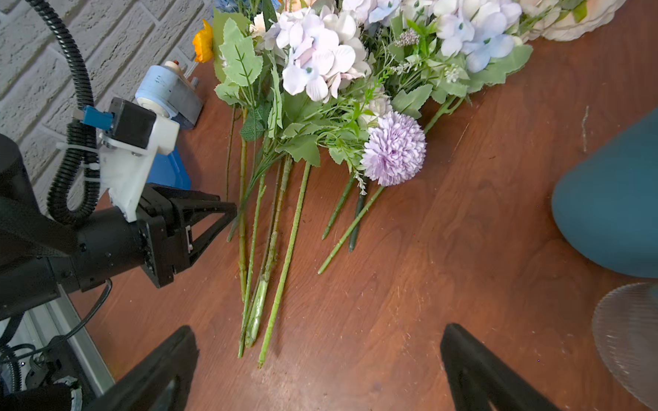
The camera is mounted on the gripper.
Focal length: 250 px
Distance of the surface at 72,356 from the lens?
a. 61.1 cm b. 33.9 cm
b
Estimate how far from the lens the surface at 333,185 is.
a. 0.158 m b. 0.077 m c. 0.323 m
c
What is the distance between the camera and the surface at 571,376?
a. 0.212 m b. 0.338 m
a
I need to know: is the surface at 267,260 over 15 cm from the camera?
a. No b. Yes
b
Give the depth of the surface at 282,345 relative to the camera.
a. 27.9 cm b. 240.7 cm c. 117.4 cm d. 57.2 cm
a
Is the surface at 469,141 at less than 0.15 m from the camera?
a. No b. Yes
a
